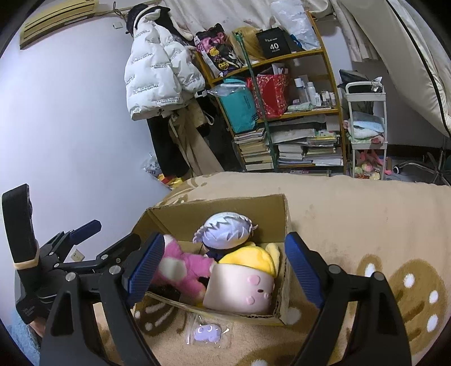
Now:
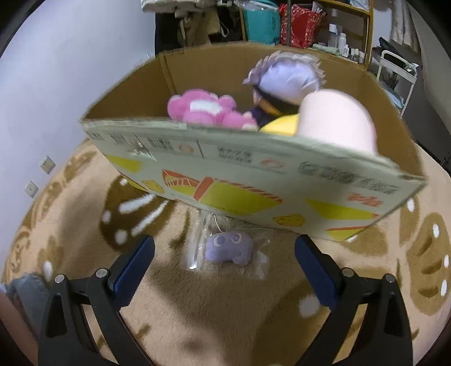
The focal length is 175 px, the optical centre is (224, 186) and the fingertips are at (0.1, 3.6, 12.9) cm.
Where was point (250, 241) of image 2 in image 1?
[218, 329]
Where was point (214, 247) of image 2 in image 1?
[198, 333]
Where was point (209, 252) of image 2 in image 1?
[196, 336]
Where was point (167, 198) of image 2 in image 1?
[173, 305]
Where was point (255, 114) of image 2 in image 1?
[211, 254]
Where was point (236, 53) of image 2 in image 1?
[191, 208]
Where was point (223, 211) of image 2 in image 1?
[203, 313]
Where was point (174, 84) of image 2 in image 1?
[163, 224]
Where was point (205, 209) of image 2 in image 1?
[194, 312]
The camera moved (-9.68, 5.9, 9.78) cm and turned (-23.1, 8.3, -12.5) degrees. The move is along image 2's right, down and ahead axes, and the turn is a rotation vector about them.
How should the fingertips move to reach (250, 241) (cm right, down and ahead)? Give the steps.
Match in image 1: (218, 329)
Lens distortion: too large to triangulate
Estimated depth ≈ 14.4 cm
Right of the camera ≈ 2.2 cm
Down from the camera ≈ 4.7 cm
From the fingertips = (right, down, depth) − fingertips = (2.2, 4.7, 14.4) − (0.1, 3.6, 12.9) = (2.1, 1.1, 1.5) cm
Is that point where the fingertips would close? maybe
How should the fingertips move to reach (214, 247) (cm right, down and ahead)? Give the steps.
Match in image 1: (198, 333)
Lens distortion: too large to triangulate
Estimated depth ≈ 14.2 cm
Right of the camera ≈ -0.8 cm
Down from the camera ≈ 5.2 cm
From the fingertips = (right, down, depth) − fingertips = (-0.8, 5.2, 14.2) − (0.1, 3.6, 12.9) = (-0.9, 1.6, 1.3) cm
Is that point where the fingertips would close? maybe
